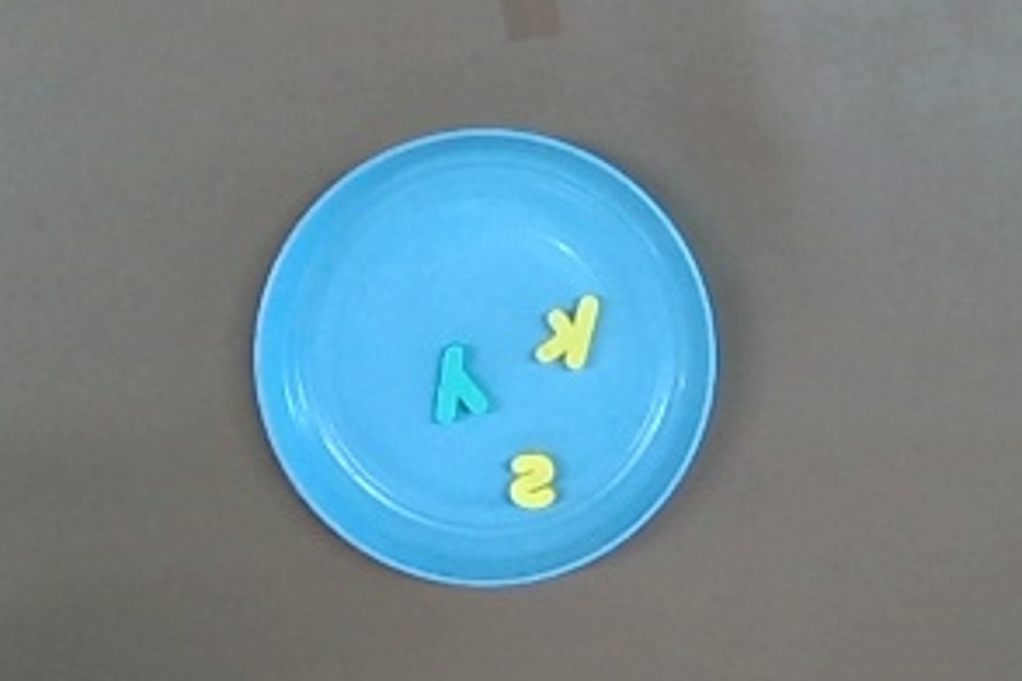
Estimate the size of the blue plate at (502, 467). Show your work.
True size ≈ 19.8 cm
Opposite edges: (280, 461), (690, 255)
Size in pixels = √((690 − 280)² + (461 − 255)²) = 459 px
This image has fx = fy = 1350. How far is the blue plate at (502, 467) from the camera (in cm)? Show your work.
Depth = focal length × true size / size in pixels = 1350 × 19.8 / 459 = 58.2 cm
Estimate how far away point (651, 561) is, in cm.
61.3
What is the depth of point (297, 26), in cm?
59.0
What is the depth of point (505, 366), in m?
0.600
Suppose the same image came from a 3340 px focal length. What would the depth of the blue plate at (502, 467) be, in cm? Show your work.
Depth = focal length × true size / size in pixels = 3340 × 19.8 / 459 = 144.1 cm
